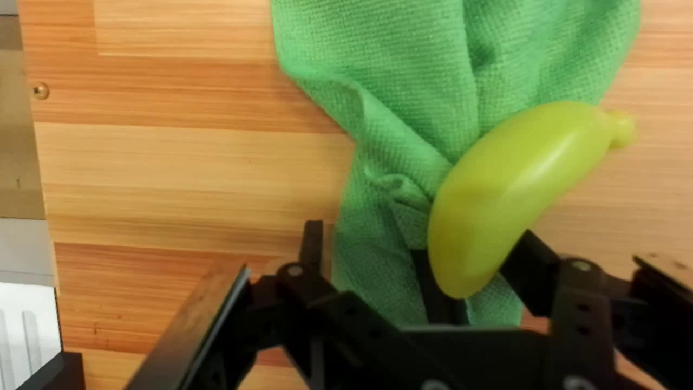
Swinging the camera to the left, is the yellow banana plush toy lost from view later or earlier than the middle of the current shot?
1) earlier 2) later
Answer:
1
Turning the camera which way, left or right, would succeed in moving the yellow banana plush toy toward the centre of the frame?
1) left 2) right
Answer:
2
